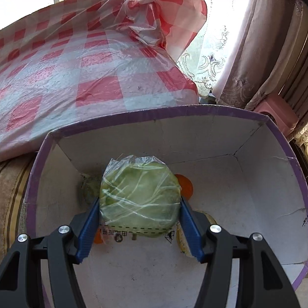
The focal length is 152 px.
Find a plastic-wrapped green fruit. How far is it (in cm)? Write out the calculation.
Position in the image: (140, 195)
Edges: (99, 198), (181, 198)
Apparent size = 181 - 99 = 82 px
True size: about 6.0 cm
Distance from the camera = focal length * true size / apparent size = 152 * 6.0 / 82 = 11.1 cm
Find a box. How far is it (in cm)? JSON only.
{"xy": [166, 111], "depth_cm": 15.5}
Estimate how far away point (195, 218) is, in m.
0.086
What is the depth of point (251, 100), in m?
0.744
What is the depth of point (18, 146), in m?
0.134
